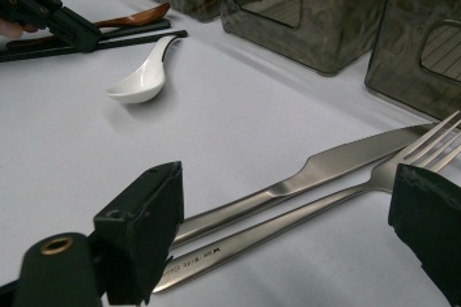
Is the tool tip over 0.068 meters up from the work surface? nope
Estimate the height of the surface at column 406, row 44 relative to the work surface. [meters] ~0.043 meters
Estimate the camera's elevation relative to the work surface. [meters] ~0.137 meters
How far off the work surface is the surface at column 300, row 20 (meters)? ~0.040 meters
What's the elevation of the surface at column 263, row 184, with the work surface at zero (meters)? ~0.000 meters
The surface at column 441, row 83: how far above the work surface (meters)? ~0.026 meters
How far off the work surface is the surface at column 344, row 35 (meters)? ~0.032 meters
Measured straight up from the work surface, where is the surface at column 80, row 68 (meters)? ~0.000 meters
